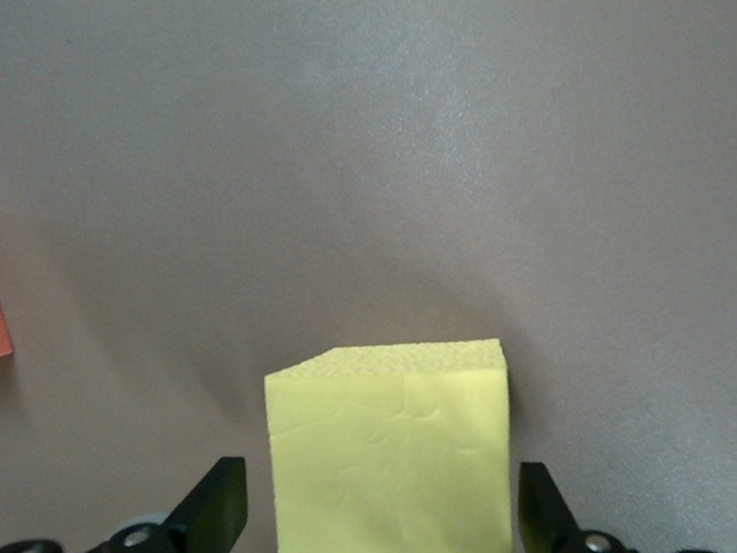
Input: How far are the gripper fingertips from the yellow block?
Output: roughly 5.4 cm
